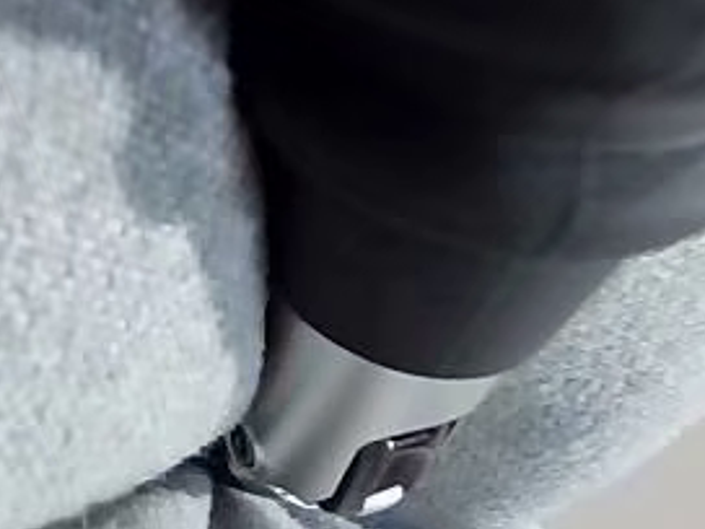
How far away from the viewer does the spot at (71,167) sit?
A. 60 mm B. 132 mm C. 291 mm D. 639 mm

A

What depth does the camera see the spot at (296,506) at?
A. 96 mm B. 223 mm C. 147 mm D. 340 mm

A

Depth to the spot at (605,447), please.
A. 106 mm B. 186 mm

A

Could you tell me how far apart the spot at (273,447) and the spot at (695,175) really are?
A. 48 mm B. 17 mm C. 29 mm

A

